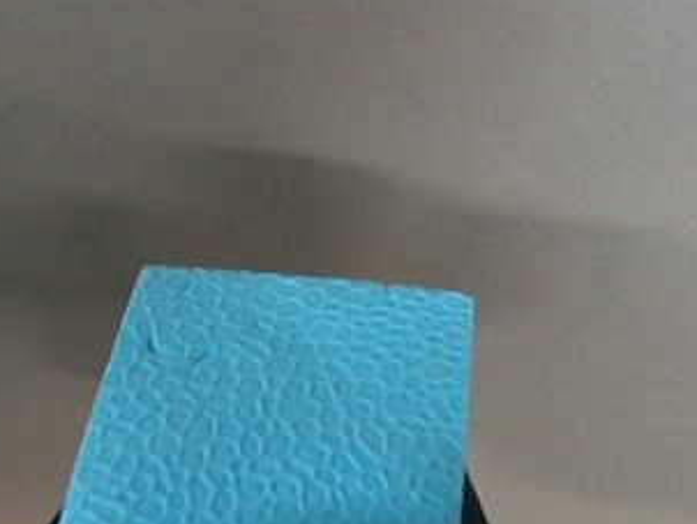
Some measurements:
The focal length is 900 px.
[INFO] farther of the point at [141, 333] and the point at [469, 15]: The point at [469, 15]
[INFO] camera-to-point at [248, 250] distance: 24.3 centimetres
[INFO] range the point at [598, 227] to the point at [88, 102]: 13.4 centimetres
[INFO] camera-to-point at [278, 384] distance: 13.8 centimetres
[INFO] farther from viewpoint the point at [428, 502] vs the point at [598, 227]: The point at [598, 227]
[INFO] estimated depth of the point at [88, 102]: 23.0 centimetres
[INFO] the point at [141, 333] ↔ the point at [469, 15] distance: 10.8 centimetres
